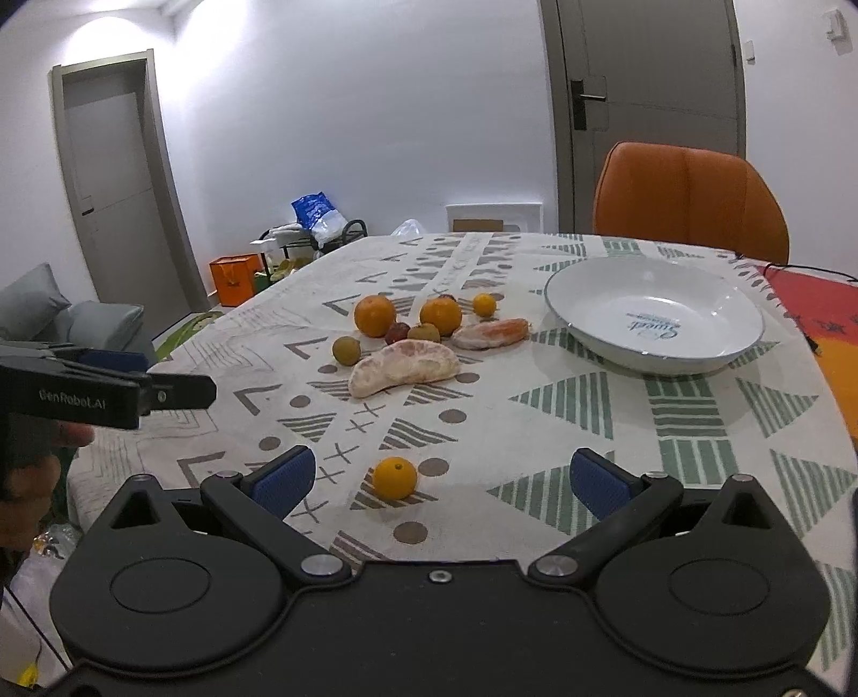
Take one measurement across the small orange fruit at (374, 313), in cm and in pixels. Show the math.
Actual size: about 3.9 cm
Endpoints: (362, 331), (386, 298)
Size in the image = sqrt((386 - 362)^2 + (331 - 298)^2) = 41 px
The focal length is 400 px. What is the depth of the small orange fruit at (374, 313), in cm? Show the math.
Depth = focal length * actual size / size in the image = 400 * 3.9 / 41 = 38.0 cm
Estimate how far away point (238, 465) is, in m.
0.25
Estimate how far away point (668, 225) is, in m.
0.74
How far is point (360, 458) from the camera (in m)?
0.25
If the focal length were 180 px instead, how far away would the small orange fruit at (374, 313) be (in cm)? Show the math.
Depth = focal length * actual size / size in the image = 180 * 3.9 / 41 = 17.1 cm
